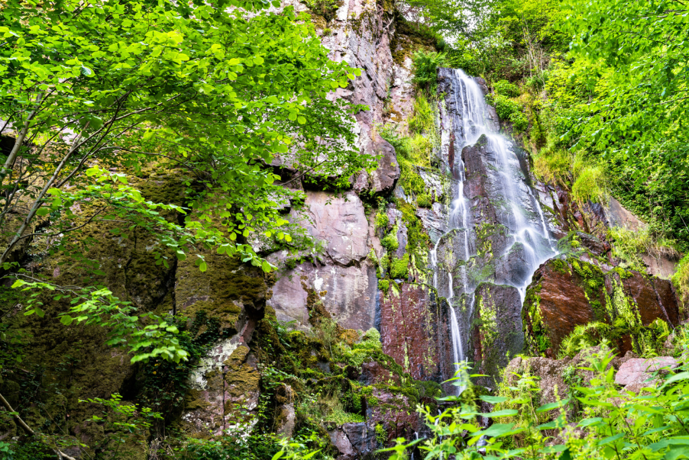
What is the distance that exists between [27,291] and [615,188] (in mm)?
16103

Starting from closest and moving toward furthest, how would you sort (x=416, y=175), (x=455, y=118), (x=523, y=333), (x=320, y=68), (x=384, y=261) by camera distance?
1. (x=320, y=68)
2. (x=523, y=333)
3. (x=384, y=261)
4. (x=416, y=175)
5. (x=455, y=118)

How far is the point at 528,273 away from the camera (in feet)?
36.3

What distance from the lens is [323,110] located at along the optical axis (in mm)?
6656

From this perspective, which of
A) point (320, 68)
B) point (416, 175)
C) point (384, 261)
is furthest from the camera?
point (416, 175)

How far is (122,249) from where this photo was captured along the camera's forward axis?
552 centimetres

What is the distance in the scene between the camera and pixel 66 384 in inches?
173

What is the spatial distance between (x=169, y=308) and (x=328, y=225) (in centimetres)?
596

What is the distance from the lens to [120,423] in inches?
147

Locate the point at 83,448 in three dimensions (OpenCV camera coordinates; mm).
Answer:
(-2695, 2248, 4020)

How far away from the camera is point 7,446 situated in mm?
3115

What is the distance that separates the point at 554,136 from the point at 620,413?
17095 millimetres

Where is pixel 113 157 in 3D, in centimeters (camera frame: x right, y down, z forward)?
(-283, -88, 478)

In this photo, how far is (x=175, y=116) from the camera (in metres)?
3.71

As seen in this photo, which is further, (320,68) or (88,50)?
(320,68)

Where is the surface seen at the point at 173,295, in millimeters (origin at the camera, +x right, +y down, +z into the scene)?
(-2452, 934, 5582)

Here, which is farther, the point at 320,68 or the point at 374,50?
the point at 374,50

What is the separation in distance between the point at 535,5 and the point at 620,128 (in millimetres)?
17264

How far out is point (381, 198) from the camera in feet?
40.6

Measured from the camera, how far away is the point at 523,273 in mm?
11062

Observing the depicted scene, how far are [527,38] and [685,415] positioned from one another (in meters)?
23.1

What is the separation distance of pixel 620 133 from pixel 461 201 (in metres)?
6.95
